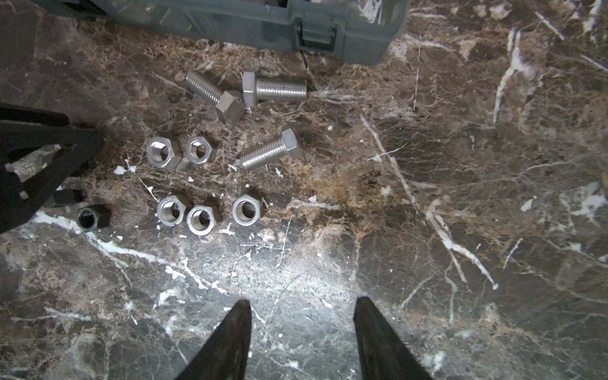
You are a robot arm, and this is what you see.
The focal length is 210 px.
[request] After mirroring the image left-to-right, on which side of the gripper, left or right, would the silver nut near [174, 207] sit?
[reply] right
[request] In which direction, right or left, would the silver nut near [174, 207] travel across the frame if it were taken away from the middle?
[reply] left
[request] Holding the gripper still, which way must the black nut near [93, 215] be shifted, right or left as the camera sees it, to end up at the gripper?
[reply] right
